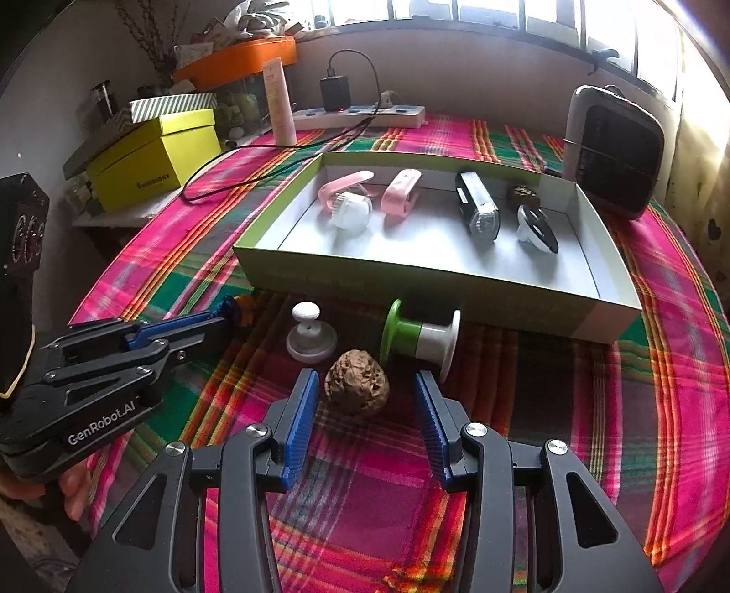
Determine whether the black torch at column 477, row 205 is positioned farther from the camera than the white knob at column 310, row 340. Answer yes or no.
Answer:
yes
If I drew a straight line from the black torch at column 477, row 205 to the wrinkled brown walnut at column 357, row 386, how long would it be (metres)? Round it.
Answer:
Estimated: 0.15 metres.
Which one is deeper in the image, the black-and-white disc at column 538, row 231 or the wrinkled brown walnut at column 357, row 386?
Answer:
The black-and-white disc is farther.
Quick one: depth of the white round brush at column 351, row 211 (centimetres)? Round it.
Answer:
19 centimetres, roughly.
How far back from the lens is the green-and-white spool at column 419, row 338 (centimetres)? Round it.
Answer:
Roughly 12 centimetres.
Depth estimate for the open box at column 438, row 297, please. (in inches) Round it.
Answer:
The camera is 5 inches from the open box at column 438, row 297.
